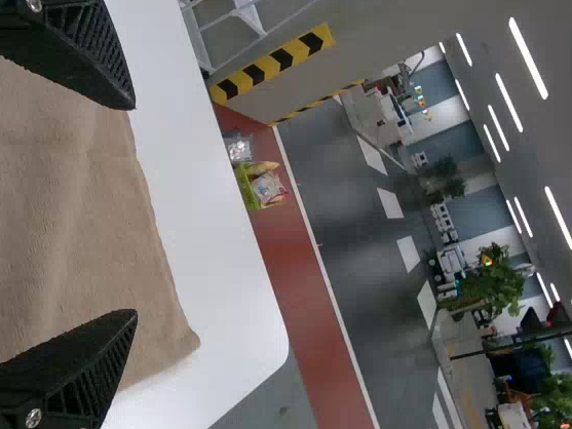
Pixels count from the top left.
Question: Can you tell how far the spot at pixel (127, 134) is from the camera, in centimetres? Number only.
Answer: 40.5

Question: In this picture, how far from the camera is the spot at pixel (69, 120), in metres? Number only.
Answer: 0.344

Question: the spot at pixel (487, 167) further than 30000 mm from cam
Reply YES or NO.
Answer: NO

